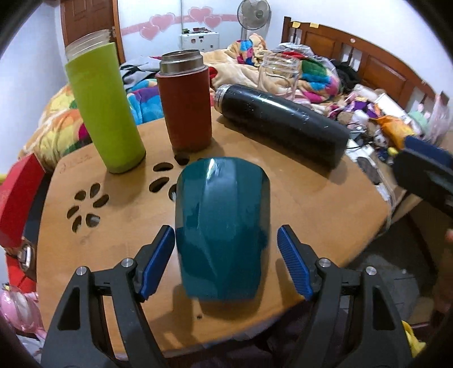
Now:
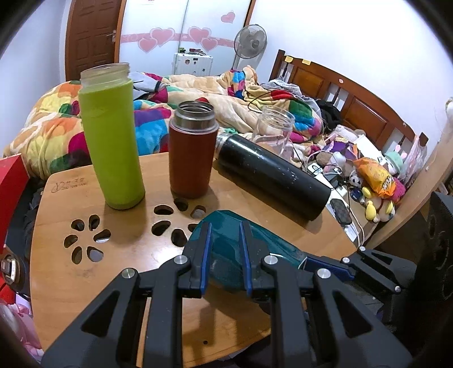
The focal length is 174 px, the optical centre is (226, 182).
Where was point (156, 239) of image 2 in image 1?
[153, 196]
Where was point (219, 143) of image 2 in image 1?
[220, 95]
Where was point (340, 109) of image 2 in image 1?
[356, 70]
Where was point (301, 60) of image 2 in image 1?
[308, 24]
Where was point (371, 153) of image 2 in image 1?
[394, 112]
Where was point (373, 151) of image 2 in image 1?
[396, 110]
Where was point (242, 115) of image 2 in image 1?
[253, 79]
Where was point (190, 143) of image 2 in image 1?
[177, 87]
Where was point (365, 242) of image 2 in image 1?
[396, 207]
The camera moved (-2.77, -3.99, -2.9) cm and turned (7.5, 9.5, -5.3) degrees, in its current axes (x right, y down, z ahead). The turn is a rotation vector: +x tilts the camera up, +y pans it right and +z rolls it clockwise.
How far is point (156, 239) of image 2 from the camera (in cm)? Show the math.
In image 1: (153, 196)
Lens distortion: too large to triangulate
Estimated depth ≈ 19.3 cm
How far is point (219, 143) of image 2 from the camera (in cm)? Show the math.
In image 1: (220, 95)
Lens distortion: too large to triangulate
Estimated depth ≈ 28.5 cm
